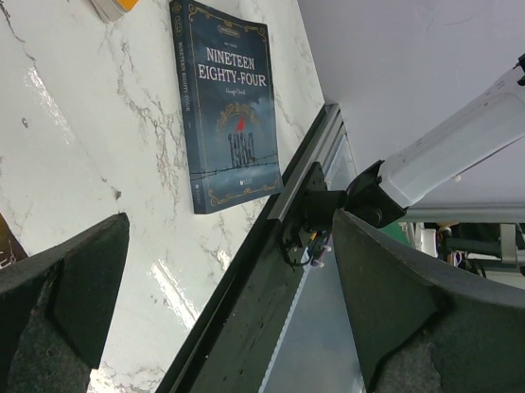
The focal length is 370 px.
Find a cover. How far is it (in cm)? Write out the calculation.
Position in the image: (222, 49)
Edges: (218, 10), (239, 203)
Apparent size = sqrt((239 - 218)**2 + (203 - 10)**2) = 194 px
Physical size ~ 20.8 cm
Depth = focal length * physical size / apparent size = 370 * 20.8 / 194 = 39.7 cm
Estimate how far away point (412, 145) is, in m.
0.467
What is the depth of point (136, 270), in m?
0.304
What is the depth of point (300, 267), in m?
0.567
